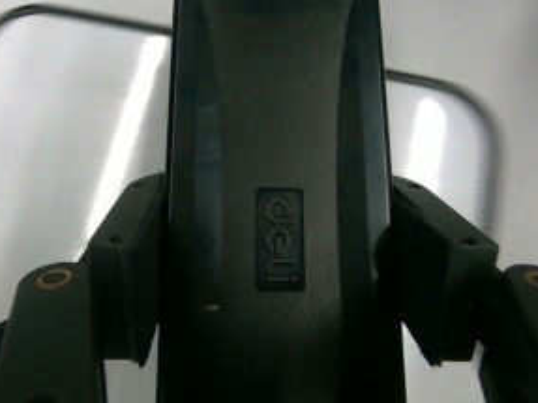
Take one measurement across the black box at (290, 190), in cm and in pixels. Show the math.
Physical span: about 4.2 cm
Edges: (169, 190), (388, 190)
Span in pixels = 388 - 169 = 219 px
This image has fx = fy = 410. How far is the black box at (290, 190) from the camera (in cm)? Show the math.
Distance = focal length * physical span / span in pixels = 410 * 4.2 / 219 = 7.9 cm
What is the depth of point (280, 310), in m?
0.07
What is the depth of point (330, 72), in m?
0.08
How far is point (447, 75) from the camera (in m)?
0.12
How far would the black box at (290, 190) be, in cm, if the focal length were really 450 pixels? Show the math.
Distance = focal length * physical span / span in pixels = 450 * 4.2 / 219 = 8.6 cm
